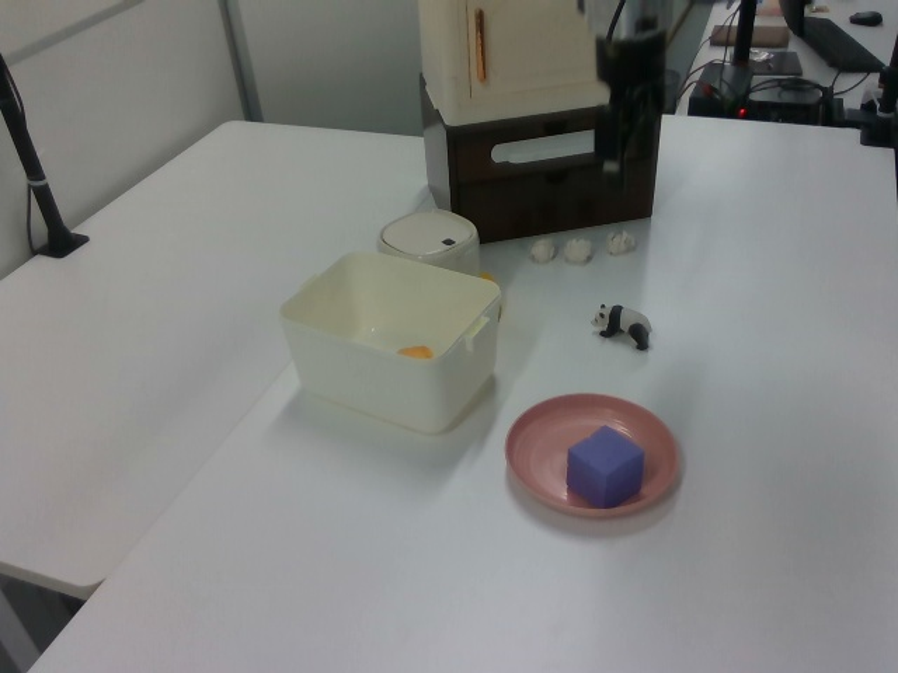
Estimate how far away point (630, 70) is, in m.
0.907
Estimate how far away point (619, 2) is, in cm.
86.2
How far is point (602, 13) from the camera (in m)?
0.879
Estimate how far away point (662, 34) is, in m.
0.913
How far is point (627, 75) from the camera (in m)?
0.910
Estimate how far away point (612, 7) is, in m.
0.868
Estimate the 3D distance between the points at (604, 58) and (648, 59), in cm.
4.7
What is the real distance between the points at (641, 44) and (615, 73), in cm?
3.9
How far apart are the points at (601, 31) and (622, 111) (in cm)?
8.8
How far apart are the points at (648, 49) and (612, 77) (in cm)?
4.7
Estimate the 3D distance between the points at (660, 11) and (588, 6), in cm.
7.5
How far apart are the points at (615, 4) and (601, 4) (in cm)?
1.6
